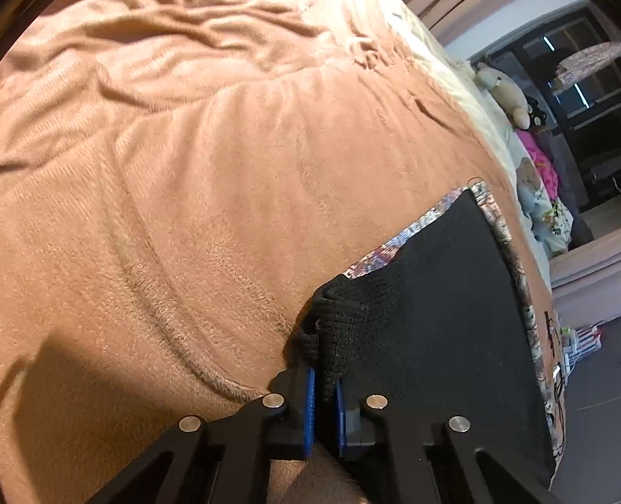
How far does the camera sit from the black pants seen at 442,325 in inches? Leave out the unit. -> 6.5
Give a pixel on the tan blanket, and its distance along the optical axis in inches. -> 188,203, 3.9 inches
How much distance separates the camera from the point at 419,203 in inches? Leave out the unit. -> 8.3
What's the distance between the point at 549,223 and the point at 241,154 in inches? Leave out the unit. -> 64.2
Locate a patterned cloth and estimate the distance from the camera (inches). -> 505,237, 10.8 inches
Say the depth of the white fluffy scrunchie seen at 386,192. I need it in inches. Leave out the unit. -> not in frame
